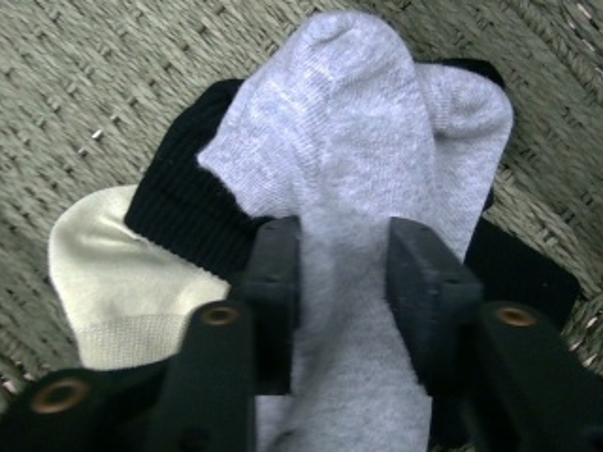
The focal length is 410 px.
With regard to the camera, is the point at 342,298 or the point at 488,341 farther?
the point at 342,298

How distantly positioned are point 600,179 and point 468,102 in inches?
3.80

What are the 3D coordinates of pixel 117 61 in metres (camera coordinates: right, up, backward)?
(-0.075, 0.068, -0.168)

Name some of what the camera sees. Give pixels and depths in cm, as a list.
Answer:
- light grey sock (360, 161): 9.5 cm

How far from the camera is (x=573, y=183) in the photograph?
156 millimetres

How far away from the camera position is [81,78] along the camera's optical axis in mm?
168

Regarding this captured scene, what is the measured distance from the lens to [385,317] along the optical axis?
99 mm

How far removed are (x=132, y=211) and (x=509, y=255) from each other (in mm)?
139

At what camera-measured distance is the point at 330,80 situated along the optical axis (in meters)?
0.091

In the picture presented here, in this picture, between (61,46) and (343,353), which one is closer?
(343,353)

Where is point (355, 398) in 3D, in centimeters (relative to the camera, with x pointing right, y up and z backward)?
(1.3, -4.2, -10.0)

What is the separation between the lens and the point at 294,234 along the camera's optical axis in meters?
0.095

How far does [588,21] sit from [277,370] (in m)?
0.167

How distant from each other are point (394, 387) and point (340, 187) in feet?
0.165

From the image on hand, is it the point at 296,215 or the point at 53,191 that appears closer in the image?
the point at 296,215

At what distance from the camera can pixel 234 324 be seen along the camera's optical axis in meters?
0.068

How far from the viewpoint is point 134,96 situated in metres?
0.167

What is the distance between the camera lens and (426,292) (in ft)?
0.248
